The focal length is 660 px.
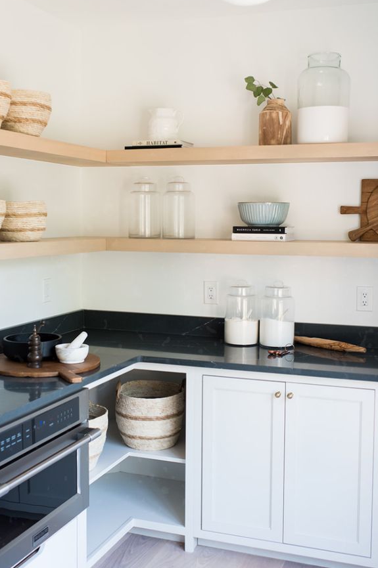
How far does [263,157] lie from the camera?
9.40 feet

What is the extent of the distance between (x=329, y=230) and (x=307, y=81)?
687 mm

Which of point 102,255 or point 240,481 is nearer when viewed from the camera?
point 240,481

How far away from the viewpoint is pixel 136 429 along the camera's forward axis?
293cm

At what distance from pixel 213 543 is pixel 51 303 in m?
1.35

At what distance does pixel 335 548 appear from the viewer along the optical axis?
2.67m

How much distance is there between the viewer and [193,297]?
332 centimetres

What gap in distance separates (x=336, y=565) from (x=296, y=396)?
0.73 meters

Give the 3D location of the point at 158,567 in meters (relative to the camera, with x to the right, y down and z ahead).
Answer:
(-0.12, 1.16, 2.74)

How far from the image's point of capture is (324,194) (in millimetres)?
3058

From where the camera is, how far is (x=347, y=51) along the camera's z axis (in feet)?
9.77

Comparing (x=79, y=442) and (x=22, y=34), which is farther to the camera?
(x=22, y=34)

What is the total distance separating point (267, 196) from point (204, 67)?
0.71m

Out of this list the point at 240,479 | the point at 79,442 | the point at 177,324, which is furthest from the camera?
the point at 177,324

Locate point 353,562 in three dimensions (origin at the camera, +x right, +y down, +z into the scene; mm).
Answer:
(649, 1100, 2650)

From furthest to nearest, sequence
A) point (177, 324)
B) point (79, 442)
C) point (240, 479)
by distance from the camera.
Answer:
point (177, 324)
point (240, 479)
point (79, 442)

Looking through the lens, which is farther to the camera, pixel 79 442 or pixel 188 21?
pixel 188 21

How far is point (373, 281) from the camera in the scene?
3018mm

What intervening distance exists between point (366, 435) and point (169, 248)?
46.4 inches

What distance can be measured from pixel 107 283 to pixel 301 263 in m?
1.04

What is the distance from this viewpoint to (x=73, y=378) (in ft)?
7.75

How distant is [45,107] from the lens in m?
2.60

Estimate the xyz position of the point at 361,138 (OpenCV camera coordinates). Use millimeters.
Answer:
(790, -667, 2993)
